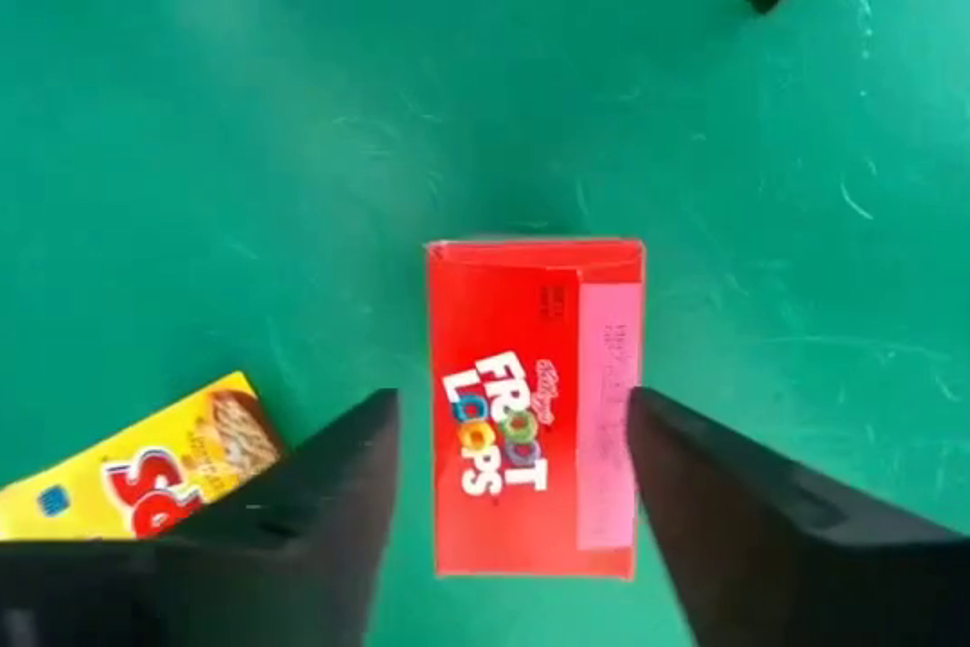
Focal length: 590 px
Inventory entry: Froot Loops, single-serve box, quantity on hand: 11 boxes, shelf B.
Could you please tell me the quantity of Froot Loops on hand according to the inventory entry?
11 boxes

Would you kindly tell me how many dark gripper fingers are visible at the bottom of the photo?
There are two gripper fingers.

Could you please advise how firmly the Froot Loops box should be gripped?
Gently, to avoid crushing it.

Estimate the camera's range to the upright red box at column 534, row 405.
12 centimeters

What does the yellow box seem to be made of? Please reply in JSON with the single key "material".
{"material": "cardboard"}

